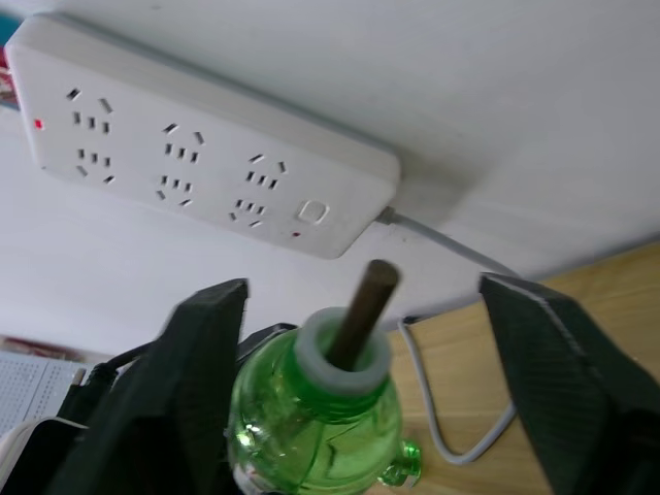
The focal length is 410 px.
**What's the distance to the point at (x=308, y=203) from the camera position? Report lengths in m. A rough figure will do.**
0.23 meters, roughly.

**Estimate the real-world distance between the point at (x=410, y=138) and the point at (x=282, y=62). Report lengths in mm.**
Straight line: 80 millimeters.

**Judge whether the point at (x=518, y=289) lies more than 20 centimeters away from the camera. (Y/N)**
N

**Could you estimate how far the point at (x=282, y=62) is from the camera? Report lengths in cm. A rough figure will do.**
I'd say 19 centimeters.

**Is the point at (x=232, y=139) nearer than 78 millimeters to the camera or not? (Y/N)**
N

